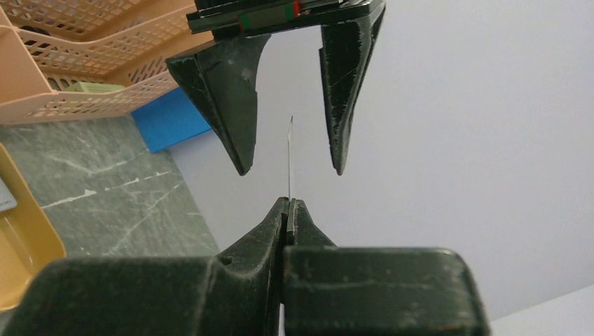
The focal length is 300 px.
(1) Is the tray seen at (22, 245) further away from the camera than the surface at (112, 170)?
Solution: No.
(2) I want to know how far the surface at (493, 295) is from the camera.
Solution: 73.6 centimetres.
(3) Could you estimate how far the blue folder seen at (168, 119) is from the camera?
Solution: 67.0 centimetres.
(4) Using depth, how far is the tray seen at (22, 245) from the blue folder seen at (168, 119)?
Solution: 38.9 centimetres.
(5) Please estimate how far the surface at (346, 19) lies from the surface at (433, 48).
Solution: 62.6 centimetres.
